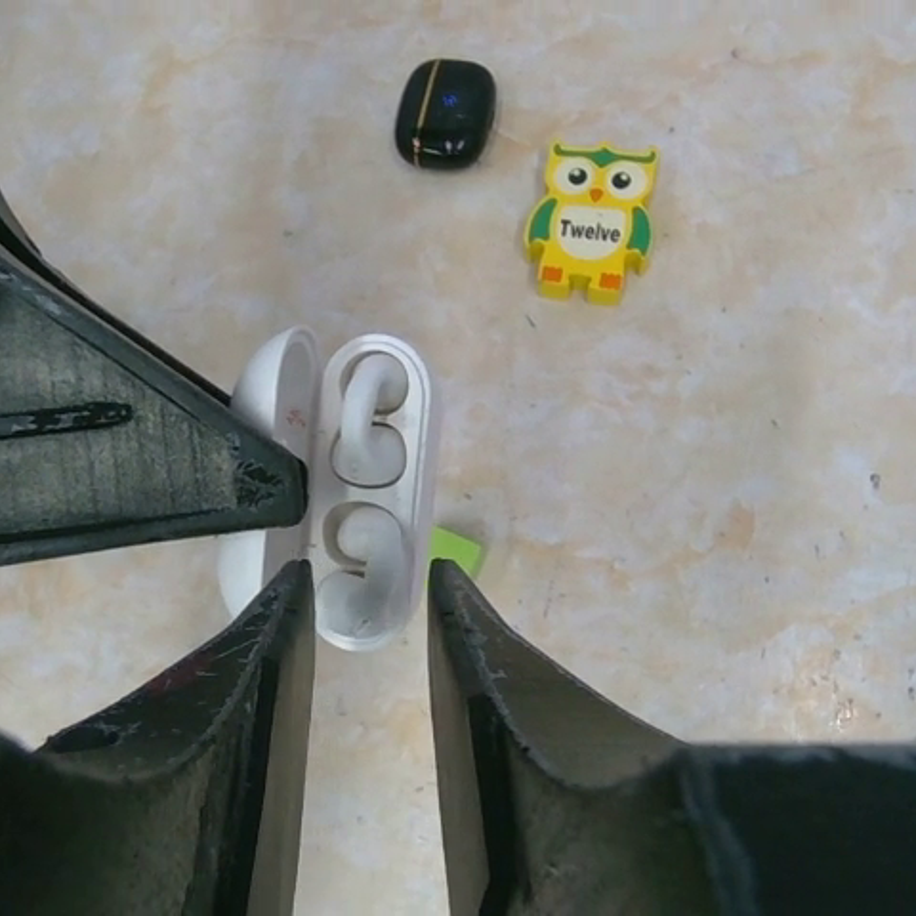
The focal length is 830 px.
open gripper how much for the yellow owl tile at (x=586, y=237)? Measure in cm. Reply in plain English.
I'd estimate 5.1 centimetres.
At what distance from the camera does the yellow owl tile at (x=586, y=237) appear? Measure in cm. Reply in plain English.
Roughly 35.9 centimetres.
